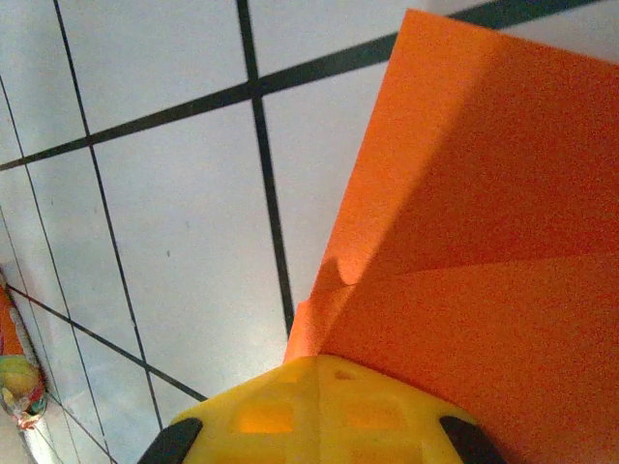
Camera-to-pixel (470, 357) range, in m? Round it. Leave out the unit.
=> 0.06
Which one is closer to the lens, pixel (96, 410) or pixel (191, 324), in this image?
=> pixel (191, 324)
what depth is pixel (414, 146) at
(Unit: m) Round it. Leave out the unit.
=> 0.06
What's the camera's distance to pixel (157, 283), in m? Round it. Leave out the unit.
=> 0.14
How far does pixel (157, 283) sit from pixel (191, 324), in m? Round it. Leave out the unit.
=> 0.02
